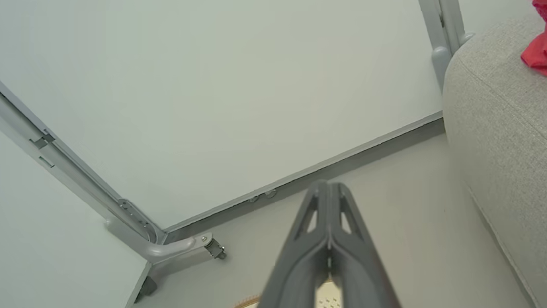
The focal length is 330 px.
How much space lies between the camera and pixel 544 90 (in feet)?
0.904

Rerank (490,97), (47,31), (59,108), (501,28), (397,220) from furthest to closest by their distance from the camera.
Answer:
(59,108), (47,31), (397,220), (501,28), (490,97)

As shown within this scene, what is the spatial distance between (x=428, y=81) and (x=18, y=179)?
961 millimetres

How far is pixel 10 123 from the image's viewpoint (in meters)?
0.823

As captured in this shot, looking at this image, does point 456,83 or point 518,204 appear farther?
point 456,83

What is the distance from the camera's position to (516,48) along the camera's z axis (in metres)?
0.340

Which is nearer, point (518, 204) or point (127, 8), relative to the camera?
point (518, 204)

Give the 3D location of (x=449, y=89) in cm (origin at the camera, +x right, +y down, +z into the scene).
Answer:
(26.2, -9.7, 45.4)

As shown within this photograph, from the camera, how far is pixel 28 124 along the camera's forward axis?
34.82 inches

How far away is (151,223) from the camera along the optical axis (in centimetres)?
107.6

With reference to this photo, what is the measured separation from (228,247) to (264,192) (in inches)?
8.21

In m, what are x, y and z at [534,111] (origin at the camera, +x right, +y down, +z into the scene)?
(0.247, -0.041, 0.275)

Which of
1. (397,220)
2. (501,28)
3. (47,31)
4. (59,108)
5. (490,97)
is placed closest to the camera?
(490,97)

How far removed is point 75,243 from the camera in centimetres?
81.7

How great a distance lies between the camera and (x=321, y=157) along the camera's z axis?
0.893 m

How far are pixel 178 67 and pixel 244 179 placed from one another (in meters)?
0.347

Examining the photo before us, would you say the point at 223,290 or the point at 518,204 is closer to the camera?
the point at 518,204

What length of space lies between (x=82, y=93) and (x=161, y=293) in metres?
0.591

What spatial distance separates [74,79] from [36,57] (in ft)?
0.298

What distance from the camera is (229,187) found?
98.0 centimetres

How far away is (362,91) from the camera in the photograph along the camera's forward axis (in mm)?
780

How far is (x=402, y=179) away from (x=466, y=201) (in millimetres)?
178

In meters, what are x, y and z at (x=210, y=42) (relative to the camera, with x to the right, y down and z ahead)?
(-0.139, -0.252, 0.762)
